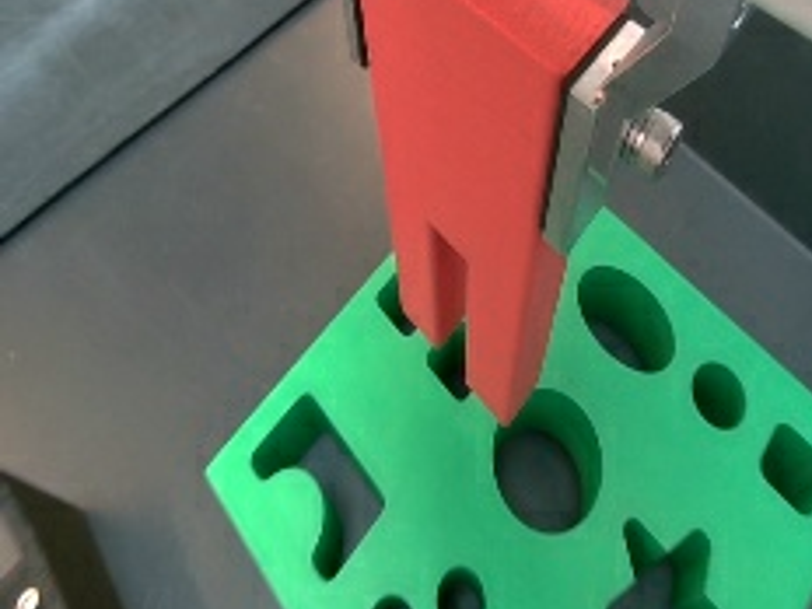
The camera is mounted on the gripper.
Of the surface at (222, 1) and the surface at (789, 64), the surface at (789, 64) is higher.
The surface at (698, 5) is 258mm above the work surface.
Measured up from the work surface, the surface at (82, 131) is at 16mm.
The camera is 317mm above the work surface.
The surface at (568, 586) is 49mm above the work surface.
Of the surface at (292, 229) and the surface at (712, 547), the surface at (292, 229) is lower.
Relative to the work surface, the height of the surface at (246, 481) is 49mm.
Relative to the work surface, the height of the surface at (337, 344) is 49mm.
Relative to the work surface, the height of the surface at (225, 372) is 0mm.
